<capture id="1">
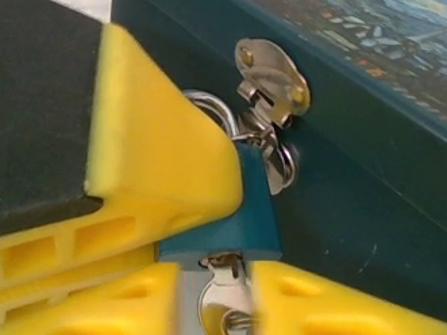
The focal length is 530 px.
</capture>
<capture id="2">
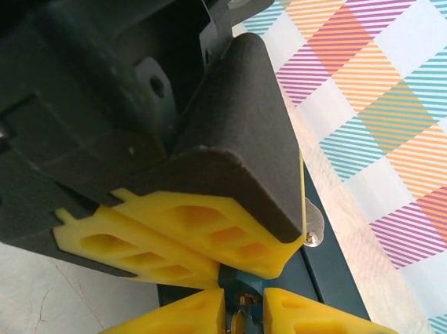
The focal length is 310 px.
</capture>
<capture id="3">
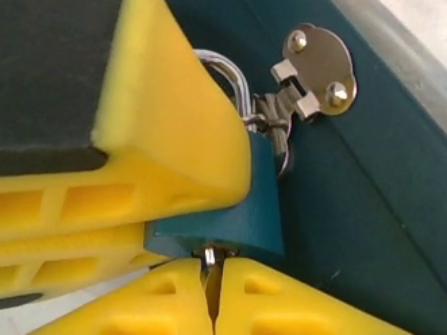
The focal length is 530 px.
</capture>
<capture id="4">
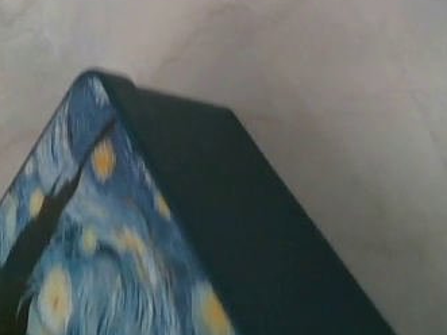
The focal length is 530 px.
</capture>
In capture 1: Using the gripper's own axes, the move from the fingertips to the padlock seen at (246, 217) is 1 centimetre to the right, 1 centimetre up and 1 centimetre forward.
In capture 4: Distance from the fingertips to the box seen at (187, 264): 6 centimetres.
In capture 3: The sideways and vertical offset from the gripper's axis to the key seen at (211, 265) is 0 centimetres to the left and 1 centimetre up.
